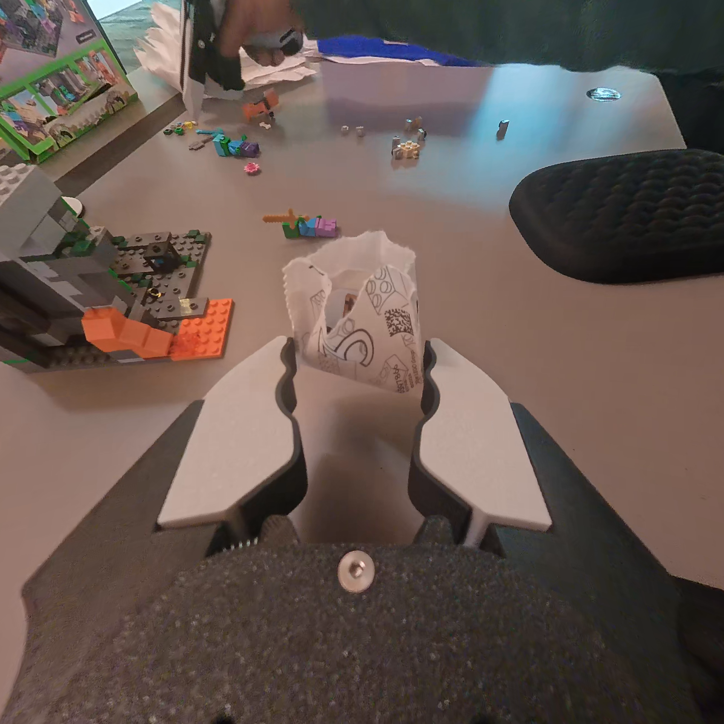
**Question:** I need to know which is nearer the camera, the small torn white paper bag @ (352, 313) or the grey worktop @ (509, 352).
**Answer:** The small torn white paper bag.

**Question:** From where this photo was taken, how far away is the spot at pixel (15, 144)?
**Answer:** Approx. 330 millimeters.

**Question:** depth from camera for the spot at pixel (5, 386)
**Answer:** Approx. 194 millimeters.

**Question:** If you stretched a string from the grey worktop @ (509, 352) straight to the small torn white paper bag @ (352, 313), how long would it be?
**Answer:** Approx. 128 millimeters.

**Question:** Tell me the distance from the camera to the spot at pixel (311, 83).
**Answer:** Approx. 428 millimeters.

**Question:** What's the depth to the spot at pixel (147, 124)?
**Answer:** Approx. 387 millimeters.

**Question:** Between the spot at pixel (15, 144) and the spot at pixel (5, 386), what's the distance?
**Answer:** Approx. 323 millimeters.

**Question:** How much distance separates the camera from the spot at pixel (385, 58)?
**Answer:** Approx. 466 millimeters.

